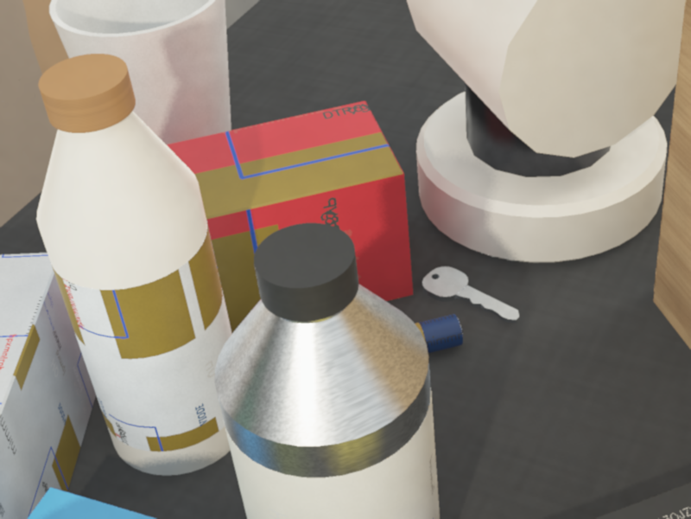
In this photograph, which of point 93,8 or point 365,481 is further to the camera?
point 93,8

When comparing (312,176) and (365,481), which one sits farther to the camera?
(312,176)

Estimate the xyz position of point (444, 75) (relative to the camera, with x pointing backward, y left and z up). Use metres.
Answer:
(-0.683, -0.061, 0.113)

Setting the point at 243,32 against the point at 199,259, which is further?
the point at 243,32

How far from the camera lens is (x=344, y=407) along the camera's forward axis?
0.33 metres

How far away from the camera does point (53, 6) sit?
1.825ft

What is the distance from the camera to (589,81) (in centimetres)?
48.5

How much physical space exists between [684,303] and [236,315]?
199mm

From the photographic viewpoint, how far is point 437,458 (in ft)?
1.49

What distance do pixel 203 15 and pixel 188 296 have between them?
18.5cm

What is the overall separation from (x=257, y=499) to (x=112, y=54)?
26.0 cm

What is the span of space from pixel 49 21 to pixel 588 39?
0.73 metres

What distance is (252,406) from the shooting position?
33.5 centimetres

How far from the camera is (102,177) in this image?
37.7 centimetres

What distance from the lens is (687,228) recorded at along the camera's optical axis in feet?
1.51

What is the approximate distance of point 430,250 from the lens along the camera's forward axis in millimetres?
555

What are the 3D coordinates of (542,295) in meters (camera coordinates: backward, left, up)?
(-0.522, -0.093, -0.017)
